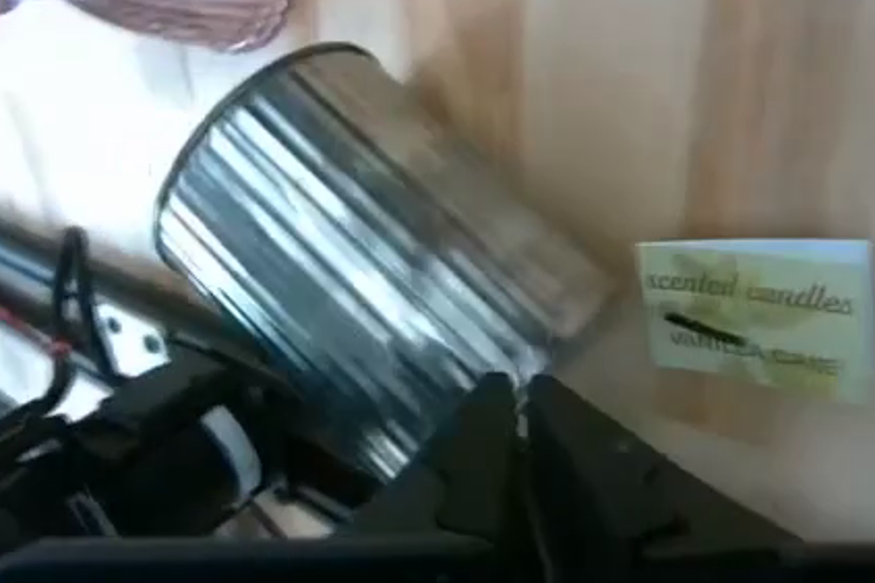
The small printed label is how far from the camera? Give it in m. Round it.
0.18 m
Would you say the small printed label is wider than 0.1 m?
no
